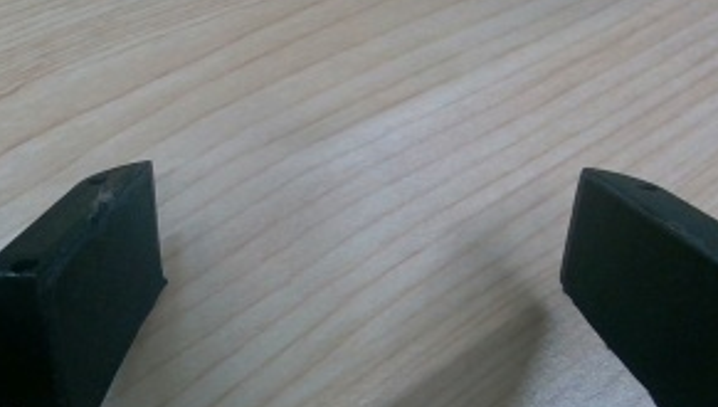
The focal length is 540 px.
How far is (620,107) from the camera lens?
13.8 cm

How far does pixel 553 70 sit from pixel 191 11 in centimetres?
9.4

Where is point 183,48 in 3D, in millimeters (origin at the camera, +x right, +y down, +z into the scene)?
(-42, -37, 125)

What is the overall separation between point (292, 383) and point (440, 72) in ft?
0.266

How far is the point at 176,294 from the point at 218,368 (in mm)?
16

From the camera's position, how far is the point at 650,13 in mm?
155

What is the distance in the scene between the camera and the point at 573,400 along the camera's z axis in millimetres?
103

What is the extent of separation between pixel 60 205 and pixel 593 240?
79 mm

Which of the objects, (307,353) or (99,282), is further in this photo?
(307,353)

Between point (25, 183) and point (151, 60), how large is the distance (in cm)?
4.0

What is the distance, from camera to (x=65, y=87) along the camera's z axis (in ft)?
0.376

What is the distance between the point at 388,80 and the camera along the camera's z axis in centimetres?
13.0

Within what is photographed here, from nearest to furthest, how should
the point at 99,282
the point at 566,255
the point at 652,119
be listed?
the point at 99,282 → the point at 566,255 → the point at 652,119

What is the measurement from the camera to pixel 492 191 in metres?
0.121

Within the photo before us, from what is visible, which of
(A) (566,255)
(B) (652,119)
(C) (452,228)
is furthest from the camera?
(B) (652,119)

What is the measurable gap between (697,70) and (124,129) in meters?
0.146

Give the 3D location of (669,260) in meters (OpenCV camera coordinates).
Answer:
(0.040, 0.007, 0.073)

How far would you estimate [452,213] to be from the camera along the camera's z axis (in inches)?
4.58

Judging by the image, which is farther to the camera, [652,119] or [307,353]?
[652,119]

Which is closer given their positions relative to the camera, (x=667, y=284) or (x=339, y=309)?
(x=667, y=284)

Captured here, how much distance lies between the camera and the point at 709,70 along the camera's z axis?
0.149 meters

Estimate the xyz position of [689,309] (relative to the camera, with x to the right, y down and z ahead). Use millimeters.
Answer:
(41, 13, 71)

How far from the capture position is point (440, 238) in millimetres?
113
